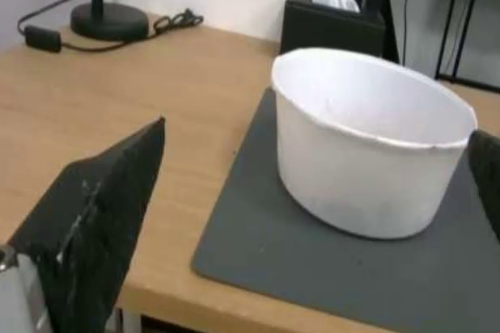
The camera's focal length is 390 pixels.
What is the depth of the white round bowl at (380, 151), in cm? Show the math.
Real size ≈ 17.8 cm
Opposite edges: (277, 102), (448, 183)
Size in pixels = √((448 − 277)² + (183 − 102)²) = 189 px
Distance from the camera = focal length × real size ÷ size in pixels = 390 × 17.8 ÷ 189 = 36.7 cm
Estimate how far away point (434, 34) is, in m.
2.973
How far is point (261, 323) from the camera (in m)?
0.314
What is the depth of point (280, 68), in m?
0.463
